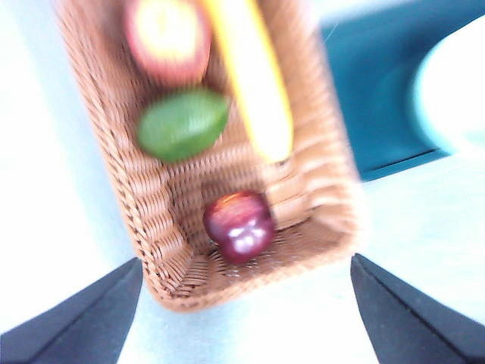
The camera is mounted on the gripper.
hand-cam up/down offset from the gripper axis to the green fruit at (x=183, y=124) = 1.5 cm up.
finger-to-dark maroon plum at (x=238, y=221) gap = 17.5 cm.
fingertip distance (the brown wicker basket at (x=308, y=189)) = 22.5 cm.
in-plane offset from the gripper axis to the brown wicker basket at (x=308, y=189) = 5.9 cm to the right; 5.5 cm down.
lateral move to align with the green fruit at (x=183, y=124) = 5.6 cm to the left.
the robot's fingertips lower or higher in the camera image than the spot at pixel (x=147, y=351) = Higher.
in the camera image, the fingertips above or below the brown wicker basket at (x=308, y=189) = Below.
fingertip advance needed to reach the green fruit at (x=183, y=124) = 18.5 cm.
